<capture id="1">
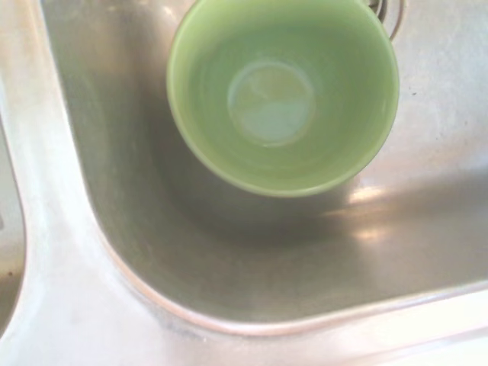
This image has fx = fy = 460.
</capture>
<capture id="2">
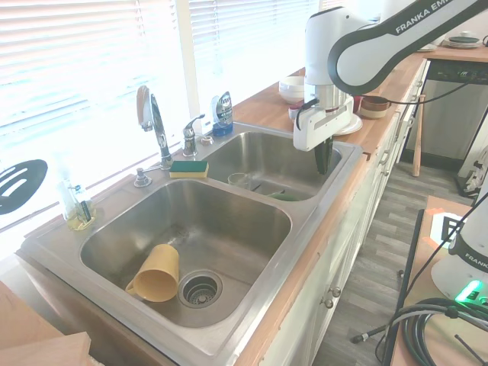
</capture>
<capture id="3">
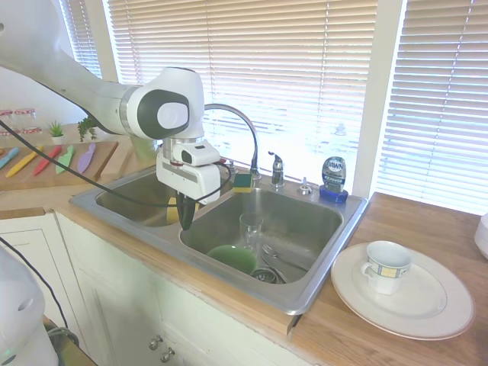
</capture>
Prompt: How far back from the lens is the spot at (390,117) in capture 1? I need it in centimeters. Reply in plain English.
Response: I'd estimate 32.7 cm.

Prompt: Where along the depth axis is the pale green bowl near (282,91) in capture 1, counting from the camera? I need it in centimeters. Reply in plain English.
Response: 38.3 cm or so.

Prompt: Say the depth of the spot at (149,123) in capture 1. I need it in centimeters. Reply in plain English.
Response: About 36.2 cm.

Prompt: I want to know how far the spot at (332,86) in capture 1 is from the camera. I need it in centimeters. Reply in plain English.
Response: Approximately 36.7 cm.

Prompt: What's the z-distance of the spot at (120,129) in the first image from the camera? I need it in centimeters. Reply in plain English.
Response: It's roughly 28.5 cm from the lens.

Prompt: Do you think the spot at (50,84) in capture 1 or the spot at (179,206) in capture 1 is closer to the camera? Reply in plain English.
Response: The spot at (50,84) in capture 1 is the nearer one.

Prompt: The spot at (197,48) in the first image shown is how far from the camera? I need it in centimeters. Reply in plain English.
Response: I'd say 32.4 cm.

